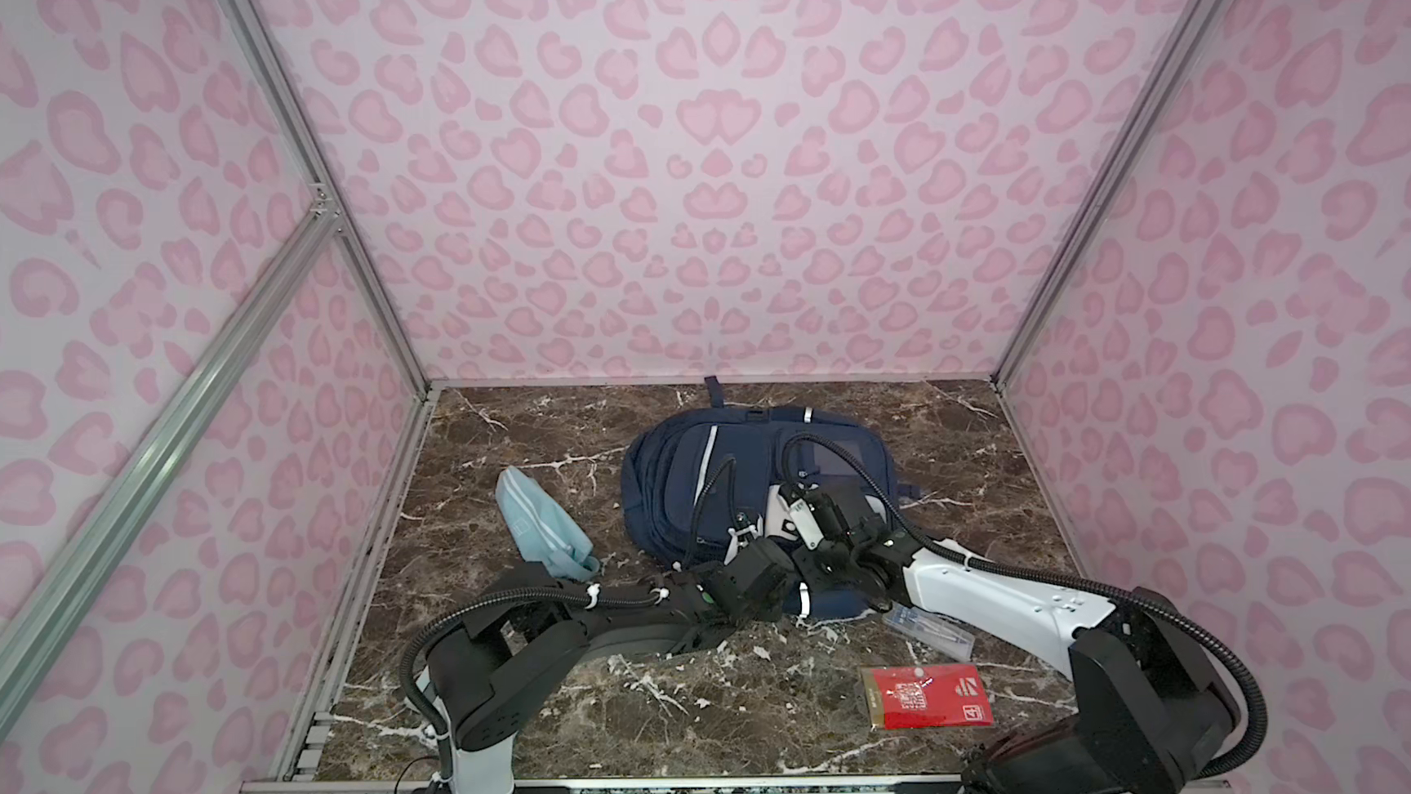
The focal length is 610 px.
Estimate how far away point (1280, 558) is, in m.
0.713
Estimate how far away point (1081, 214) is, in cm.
98.0
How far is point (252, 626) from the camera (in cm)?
80.8
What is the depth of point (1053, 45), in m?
0.819
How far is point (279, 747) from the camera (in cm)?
85.4
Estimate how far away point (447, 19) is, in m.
0.788
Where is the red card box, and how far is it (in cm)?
(898, 698), 83.5 cm
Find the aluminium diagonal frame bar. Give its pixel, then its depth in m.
(320, 217), 0.913 m
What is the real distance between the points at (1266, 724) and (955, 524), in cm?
60.3
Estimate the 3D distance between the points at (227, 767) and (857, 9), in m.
1.251
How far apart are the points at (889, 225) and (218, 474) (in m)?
1.034
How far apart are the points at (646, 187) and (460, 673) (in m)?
0.764
